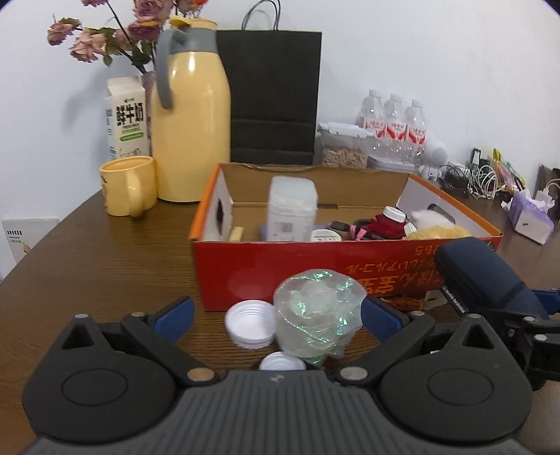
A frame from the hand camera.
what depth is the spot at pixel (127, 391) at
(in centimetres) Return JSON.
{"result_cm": 4.6}
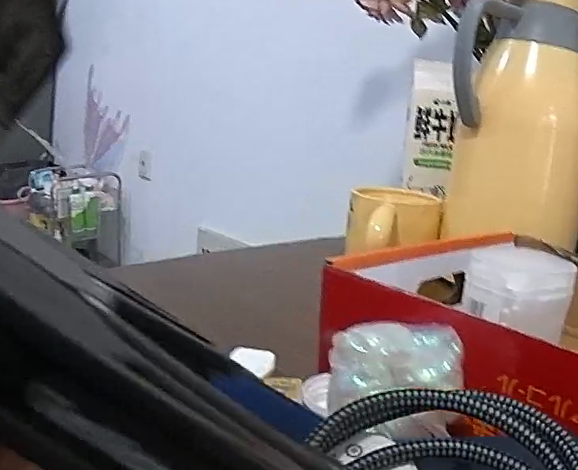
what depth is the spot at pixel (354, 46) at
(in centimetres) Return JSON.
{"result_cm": 103.6}
